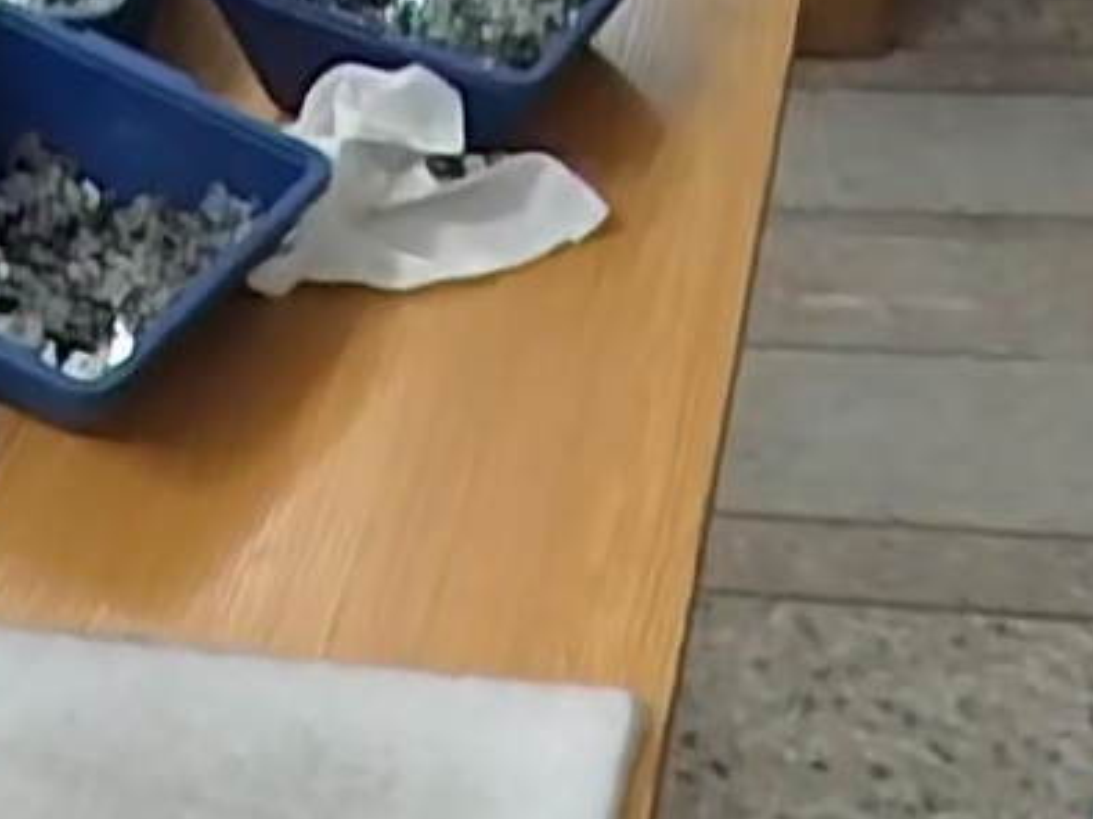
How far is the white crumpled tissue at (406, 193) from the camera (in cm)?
57.8
